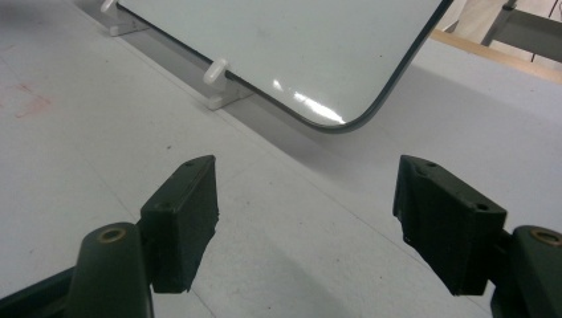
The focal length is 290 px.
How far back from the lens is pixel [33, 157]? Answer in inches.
7.3 inches
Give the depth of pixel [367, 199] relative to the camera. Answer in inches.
7.2 inches
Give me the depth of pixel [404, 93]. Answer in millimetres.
272 millimetres
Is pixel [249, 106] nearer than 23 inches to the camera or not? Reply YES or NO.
YES
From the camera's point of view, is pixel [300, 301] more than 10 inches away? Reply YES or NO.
NO
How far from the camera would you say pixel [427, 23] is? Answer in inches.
6.5 inches
